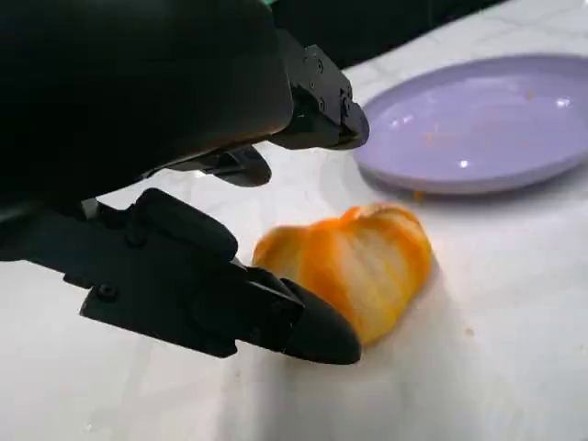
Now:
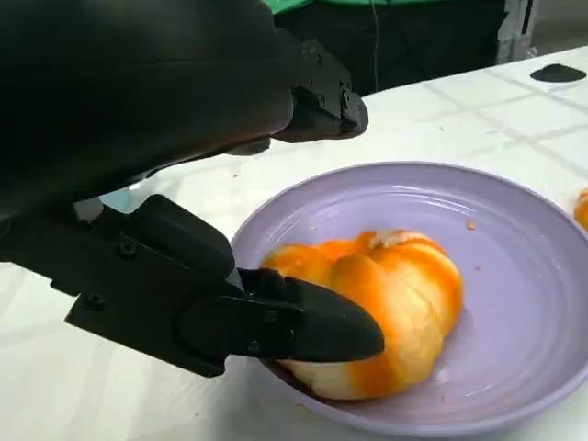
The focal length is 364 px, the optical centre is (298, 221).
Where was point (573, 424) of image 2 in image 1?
out of view
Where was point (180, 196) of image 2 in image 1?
hidden
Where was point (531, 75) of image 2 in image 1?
out of view
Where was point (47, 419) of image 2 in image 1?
[249, 237]
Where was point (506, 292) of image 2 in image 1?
[566, 123]
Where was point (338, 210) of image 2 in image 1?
[422, 104]
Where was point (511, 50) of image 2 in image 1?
out of view
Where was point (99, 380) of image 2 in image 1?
[274, 217]
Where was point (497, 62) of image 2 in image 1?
out of view
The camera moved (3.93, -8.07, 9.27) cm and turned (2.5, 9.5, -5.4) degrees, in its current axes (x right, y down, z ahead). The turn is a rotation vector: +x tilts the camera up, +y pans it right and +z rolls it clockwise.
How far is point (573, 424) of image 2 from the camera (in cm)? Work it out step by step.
In image 1: out of view, so can't triangulate
Depth ≈ 14.2 cm
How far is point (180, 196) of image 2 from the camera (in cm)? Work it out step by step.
In image 1: hidden, so can't triangulate
Depth ≈ 35.0 cm
